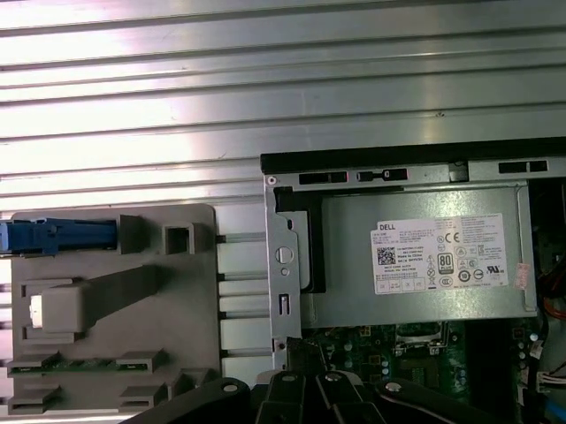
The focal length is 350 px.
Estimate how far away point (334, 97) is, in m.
0.365
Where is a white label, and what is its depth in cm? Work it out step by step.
Location: (456, 252)
Endpoints: (372, 258), (504, 249)
Span in the image = √((504 − 372)² + (258 − 249)²) = 132 px
Physical span ≈ 7.7 cm
Distance from the camera = focal length × physical span ÷ span in the image = 350 × 7.7 ÷ 132 = 20.4 cm
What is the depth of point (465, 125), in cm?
35.9
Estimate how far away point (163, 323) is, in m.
0.358
